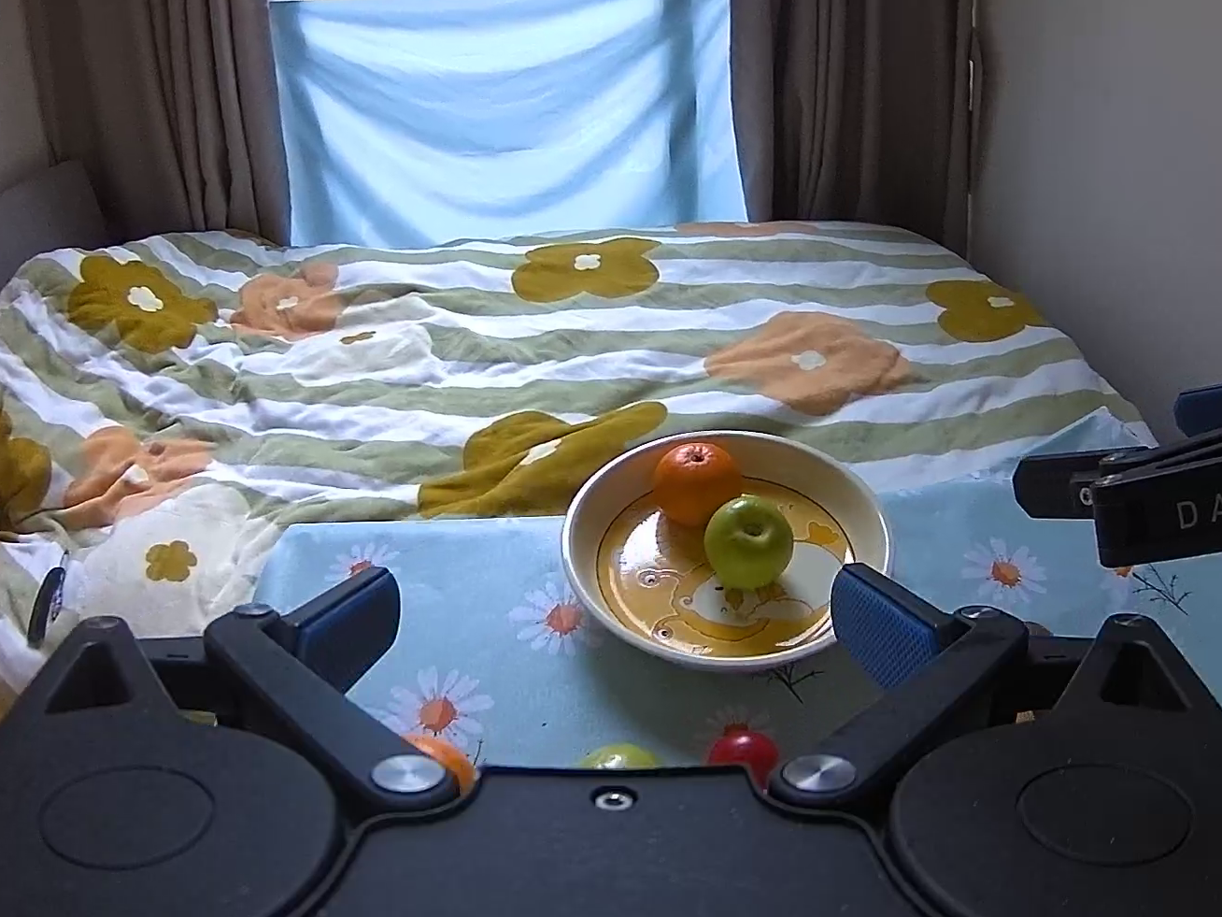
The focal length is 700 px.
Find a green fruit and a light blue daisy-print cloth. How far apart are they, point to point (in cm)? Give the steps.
Green fruit: pixel (746, 537), depth: about 38.0 cm
Light blue daisy-print cloth: pixel (497, 664), depth: about 37.7 cm
Difference across the image: about 15.9 cm
Depth difference = 38.0 - 37.7 = 0.3 cm
Total distance = sqrt(difference across the image^2 + depth difference^2) = sqrt(15.9^2 + 0.3^2) = 15.9 cm
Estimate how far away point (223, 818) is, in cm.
4.9
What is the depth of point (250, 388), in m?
1.004
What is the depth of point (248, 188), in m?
1.461
